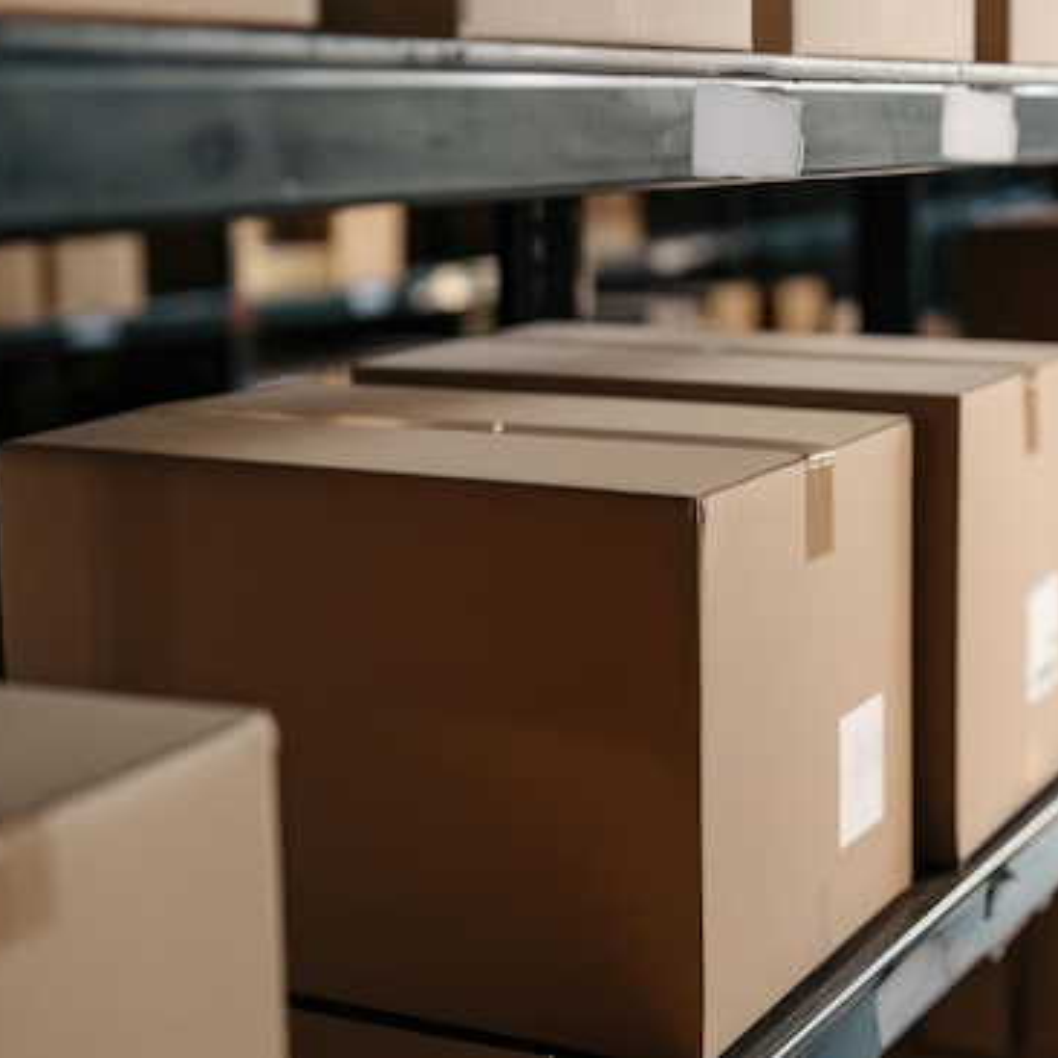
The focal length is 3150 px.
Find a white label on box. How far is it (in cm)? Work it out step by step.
Position in the image: (862, 770)
Endpoints: (854, 842), (874, 695)
Size in pixels = sqrt((874 - 854)**2 + (842 - 695)**2) = 148 px
Physical size ~ 10.3 cm
Distance = focal length * physical size / size in pixels = 3150 * 10.3 / 148 = 219.2 cm
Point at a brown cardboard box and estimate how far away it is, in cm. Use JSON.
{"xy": [955, 498], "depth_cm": 227.7}
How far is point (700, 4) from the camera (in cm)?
194.6
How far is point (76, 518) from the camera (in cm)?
204.6
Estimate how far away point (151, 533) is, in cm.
203.6
